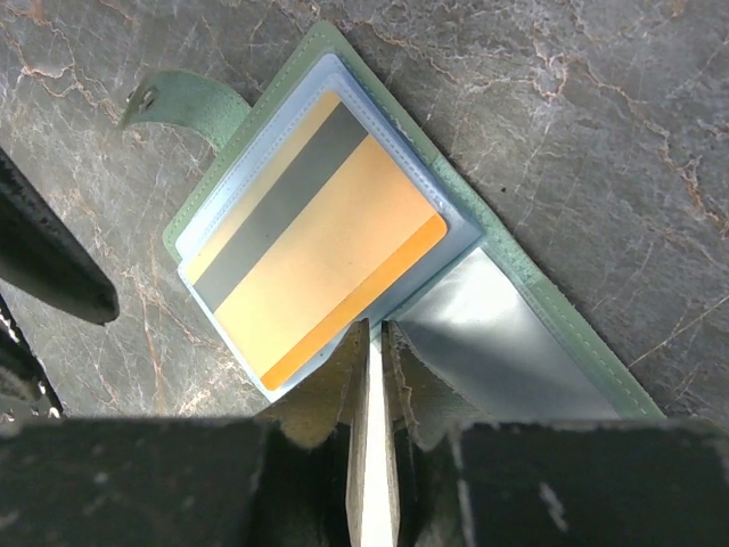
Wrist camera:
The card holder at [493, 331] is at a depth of 5.4 in.
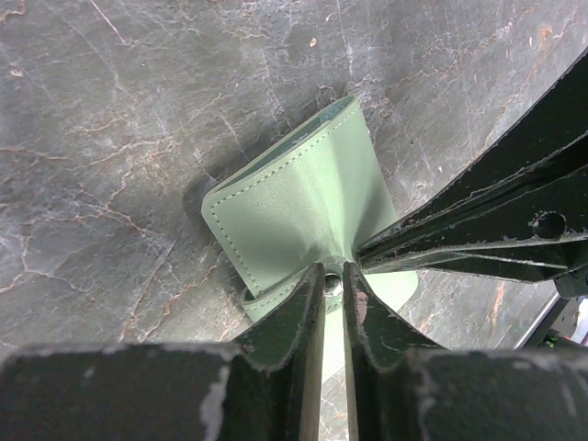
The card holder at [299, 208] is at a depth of 5.8 in.
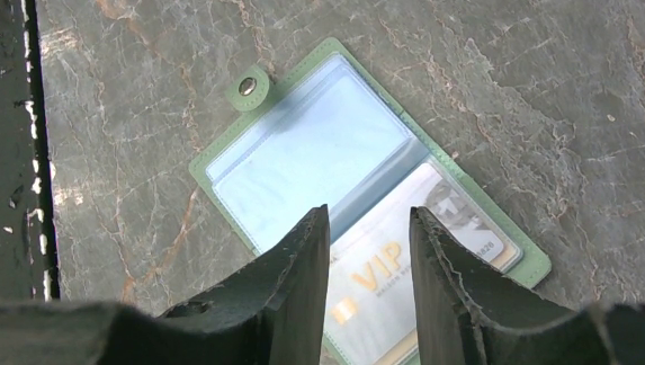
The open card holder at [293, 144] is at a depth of 9.7 in.
